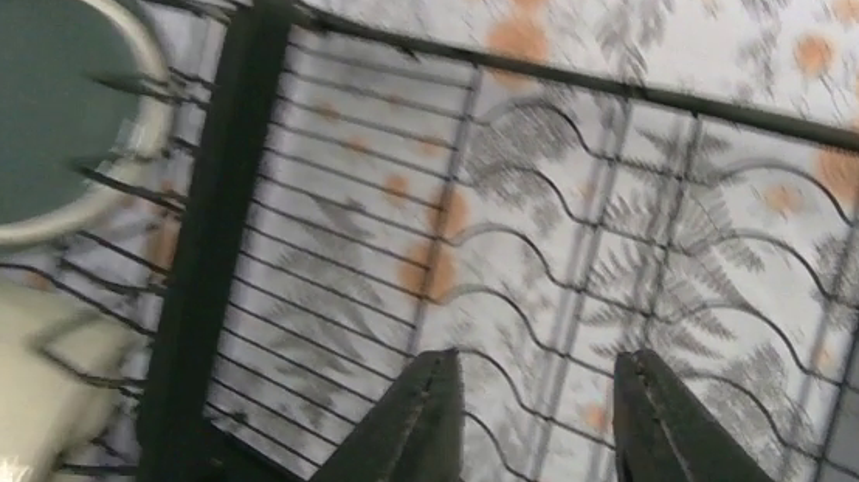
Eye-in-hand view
1. How far left or right, up or down, and forward or back must the fingertips move to reach the green mug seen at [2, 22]? Tell me briefly.
Looks like 13.0 cm left, 3.0 cm up and 8.5 cm forward.
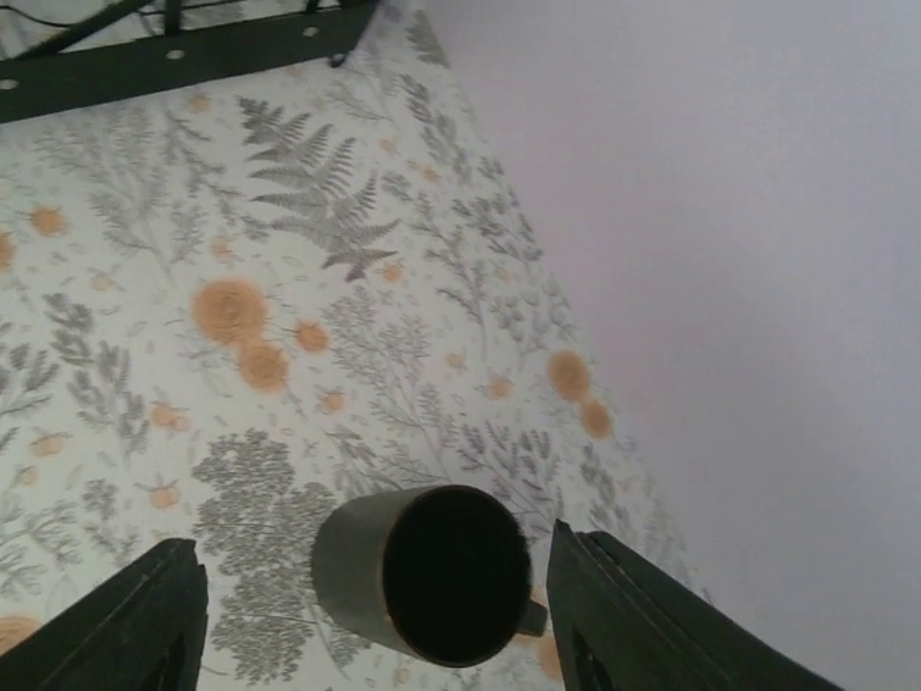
2. How far left or right, up or down, and forward or back must the fingertips move to reach the rack seen at [140, 46]? Tell me briefly.
Looks like 14.7 cm left, 7.8 cm up and 31.7 cm forward.
